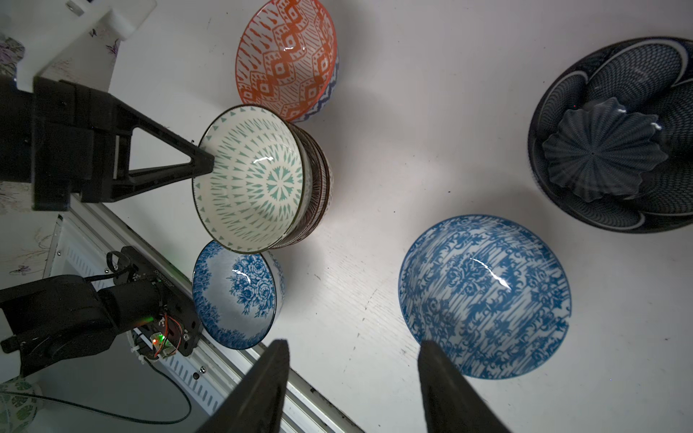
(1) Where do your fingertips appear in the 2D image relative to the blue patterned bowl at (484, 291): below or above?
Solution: below
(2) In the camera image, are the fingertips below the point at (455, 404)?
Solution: no
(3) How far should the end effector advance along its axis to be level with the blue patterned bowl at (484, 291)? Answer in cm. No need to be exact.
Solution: approx. 11 cm
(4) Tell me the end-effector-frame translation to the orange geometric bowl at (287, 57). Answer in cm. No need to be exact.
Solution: left by 7 cm, up by 11 cm, forward by 27 cm
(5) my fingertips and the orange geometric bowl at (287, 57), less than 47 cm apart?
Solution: yes
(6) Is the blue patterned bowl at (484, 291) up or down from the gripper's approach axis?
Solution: down
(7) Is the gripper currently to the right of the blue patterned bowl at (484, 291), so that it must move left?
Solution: no
